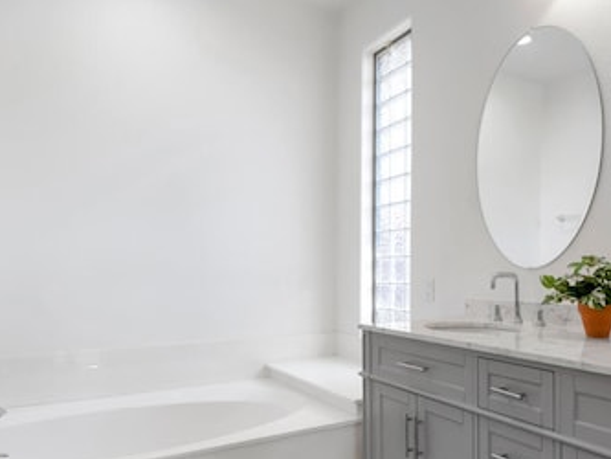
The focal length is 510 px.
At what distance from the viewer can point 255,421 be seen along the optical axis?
8.80 ft

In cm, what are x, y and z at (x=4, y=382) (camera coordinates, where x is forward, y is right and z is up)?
(264, -136, -73)

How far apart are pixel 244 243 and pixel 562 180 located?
1.93 metres

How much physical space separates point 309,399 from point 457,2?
2.08 meters

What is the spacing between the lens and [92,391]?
279cm

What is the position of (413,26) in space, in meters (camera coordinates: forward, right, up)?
(2.75, 0.59, 1.06)

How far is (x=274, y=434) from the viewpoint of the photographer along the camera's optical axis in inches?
81.0

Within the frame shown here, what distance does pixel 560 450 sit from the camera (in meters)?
1.12

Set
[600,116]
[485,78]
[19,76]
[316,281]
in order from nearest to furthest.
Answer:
[600,116], [485,78], [19,76], [316,281]

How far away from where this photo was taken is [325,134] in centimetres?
347

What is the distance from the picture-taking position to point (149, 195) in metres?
2.99

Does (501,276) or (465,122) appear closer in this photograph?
(501,276)

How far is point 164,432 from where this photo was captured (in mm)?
2682

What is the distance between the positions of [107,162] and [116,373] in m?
1.09

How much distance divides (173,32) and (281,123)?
2.41ft

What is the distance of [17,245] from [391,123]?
2.01m

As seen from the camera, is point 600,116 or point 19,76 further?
point 19,76

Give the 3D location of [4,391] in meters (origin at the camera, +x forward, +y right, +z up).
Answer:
(2.63, -1.36, -0.78)

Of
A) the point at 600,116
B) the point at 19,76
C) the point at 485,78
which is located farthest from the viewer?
the point at 19,76

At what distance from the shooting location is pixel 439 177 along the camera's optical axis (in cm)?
249

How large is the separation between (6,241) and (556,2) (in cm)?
262

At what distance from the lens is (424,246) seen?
8.42 ft

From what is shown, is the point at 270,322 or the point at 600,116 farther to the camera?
the point at 270,322
